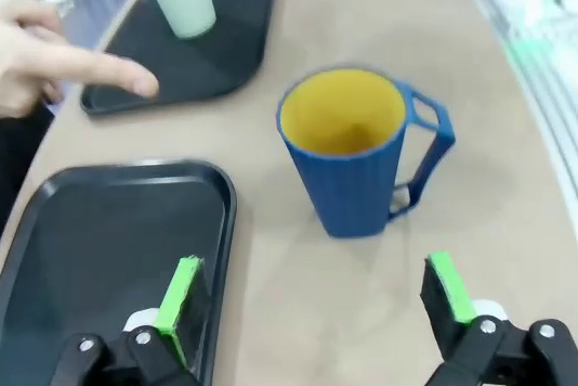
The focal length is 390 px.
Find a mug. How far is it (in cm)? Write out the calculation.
Location: (343, 117)
Edges: (300, 174), (444, 107)
Size in pixels = sqrt((444 - 300)^2 + (174 - 107)^2) = 159 px
Actual size: about 10.2 cm
Depth = focal length * actual size / size in pixels = 390 * 10.2 / 159 = 25.0 cm
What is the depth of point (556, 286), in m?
0.249
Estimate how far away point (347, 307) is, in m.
0.270
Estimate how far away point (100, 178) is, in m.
0.374
